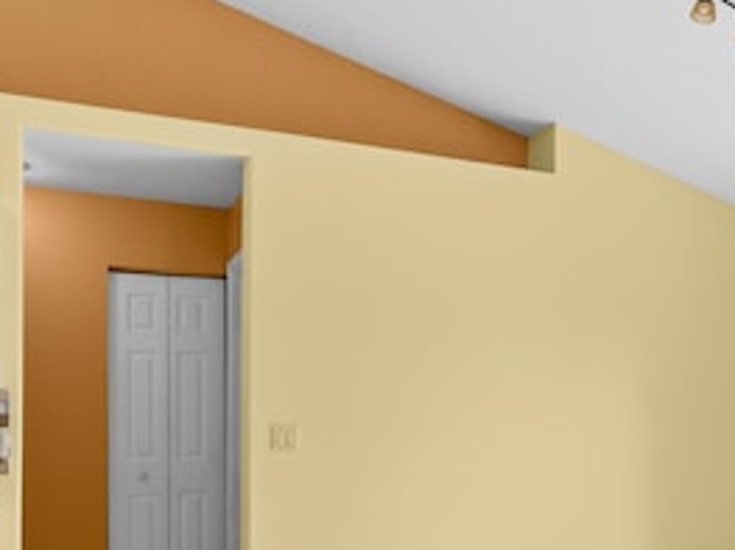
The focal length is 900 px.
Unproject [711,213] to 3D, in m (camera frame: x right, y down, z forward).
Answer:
(2.10, -0.39, 5.34)

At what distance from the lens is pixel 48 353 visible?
5.28 meters

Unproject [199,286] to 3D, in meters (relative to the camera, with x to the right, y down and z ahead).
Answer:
(-0.92, 0.09, 5.58)

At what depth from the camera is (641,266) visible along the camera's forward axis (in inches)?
202

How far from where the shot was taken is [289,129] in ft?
16.4

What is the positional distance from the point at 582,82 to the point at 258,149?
1.61m

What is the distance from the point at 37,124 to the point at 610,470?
3.24 m

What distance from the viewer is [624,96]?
458 centimetres

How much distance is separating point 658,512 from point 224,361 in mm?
2676

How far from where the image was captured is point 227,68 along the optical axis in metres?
4.98

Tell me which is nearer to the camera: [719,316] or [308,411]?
[308,411]

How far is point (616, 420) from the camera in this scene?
16.3ft

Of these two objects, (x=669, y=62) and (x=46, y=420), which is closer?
(x=669, y=62)

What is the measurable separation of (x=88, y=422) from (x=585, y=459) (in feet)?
8.88

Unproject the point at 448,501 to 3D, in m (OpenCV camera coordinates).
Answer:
(0.41, 1.17, 4.59)

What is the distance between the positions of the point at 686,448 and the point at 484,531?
1397mm

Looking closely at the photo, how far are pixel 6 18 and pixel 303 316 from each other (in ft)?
6.10

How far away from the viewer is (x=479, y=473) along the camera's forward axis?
4.67 meters

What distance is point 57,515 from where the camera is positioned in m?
5.17

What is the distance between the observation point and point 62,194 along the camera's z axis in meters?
5.43
